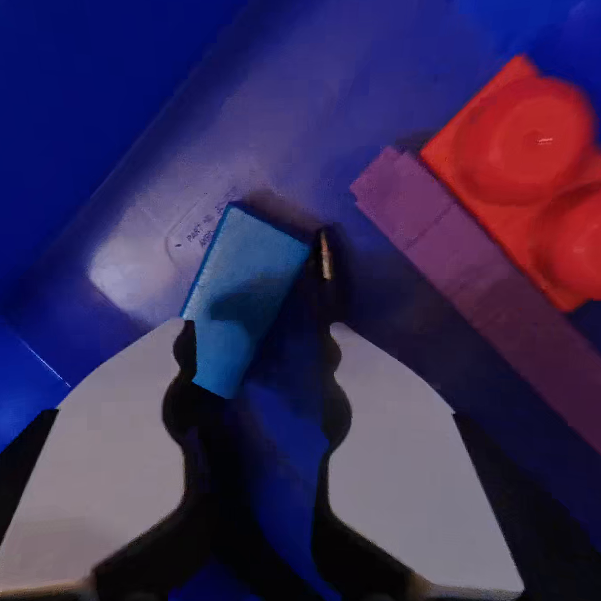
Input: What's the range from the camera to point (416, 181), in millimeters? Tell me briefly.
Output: 135 millimetres or so.
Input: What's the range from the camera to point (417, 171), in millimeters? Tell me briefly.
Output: 134 millimetres or so.
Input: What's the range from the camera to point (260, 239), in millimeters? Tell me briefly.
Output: 147 millimetres or so.
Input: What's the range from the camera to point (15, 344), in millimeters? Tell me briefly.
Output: 172 millimetres or so.
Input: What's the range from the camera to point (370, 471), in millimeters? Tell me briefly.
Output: 78 millimetres or so.
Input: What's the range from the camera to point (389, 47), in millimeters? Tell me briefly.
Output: 147 millimetres or so.
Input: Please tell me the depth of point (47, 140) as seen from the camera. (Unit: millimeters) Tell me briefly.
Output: About 121 millimetres from the camera.
